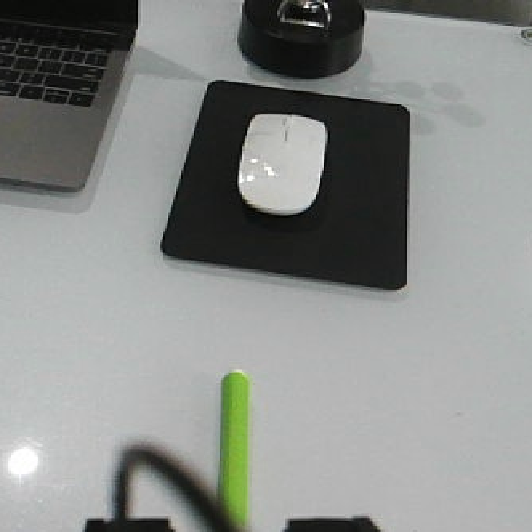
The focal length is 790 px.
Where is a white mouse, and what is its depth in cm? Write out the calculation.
Location: (286, 145)
Edges: (241, 159), (322, 169)
Span in the image = √((322 − 241)² + (169 − 159)²) = 82 px
Physical span ≈ 5.7 cm
Distance = focal length × physical span ÷ span in the image = 790 × 5.7 ÷ 82 = 54.9 cm
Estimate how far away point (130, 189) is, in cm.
56.2
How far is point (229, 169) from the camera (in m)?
0.579
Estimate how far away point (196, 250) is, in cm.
52.4
